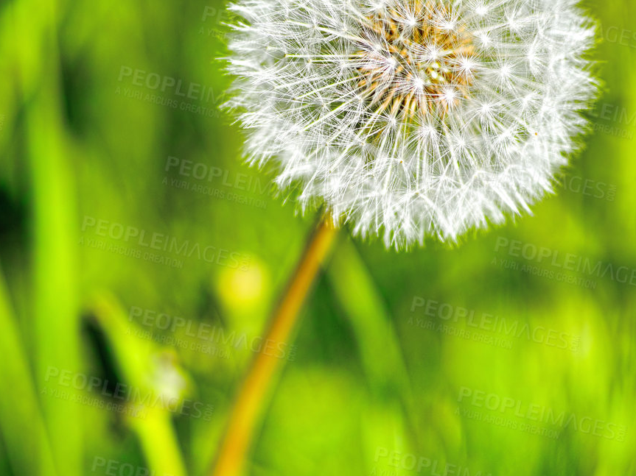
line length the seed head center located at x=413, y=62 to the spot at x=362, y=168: 13 millimeters.
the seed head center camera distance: 104 millimeters.
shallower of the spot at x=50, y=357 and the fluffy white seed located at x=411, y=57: The fluffy white seed located at x=411, y=57.
